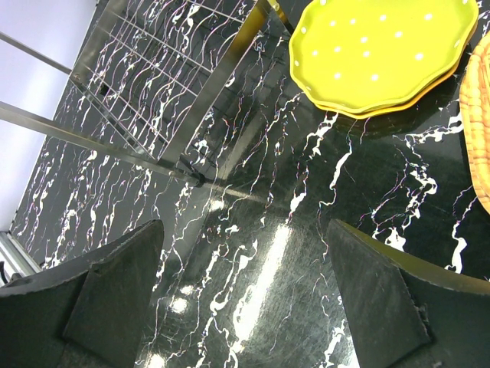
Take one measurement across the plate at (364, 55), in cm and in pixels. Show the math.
Actual span ~ 18.2 cm
Opposite edges: (290, 56), (458, 56)
Apparent span = 458 - 290 = 168 px
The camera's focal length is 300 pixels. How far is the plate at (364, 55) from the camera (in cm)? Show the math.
Distance from the camera = focal length * actual span / apparent span = 300 * 18.2 / 168 = 32.5 cm
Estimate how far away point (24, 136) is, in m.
0.793
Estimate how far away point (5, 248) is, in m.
0.757
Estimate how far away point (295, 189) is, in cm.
38.9
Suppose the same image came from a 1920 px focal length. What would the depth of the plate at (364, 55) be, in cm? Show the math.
Distance from the camera = focal length * actual span / apparent span = 1920 * 18.2 / 168 = 208.0 cm
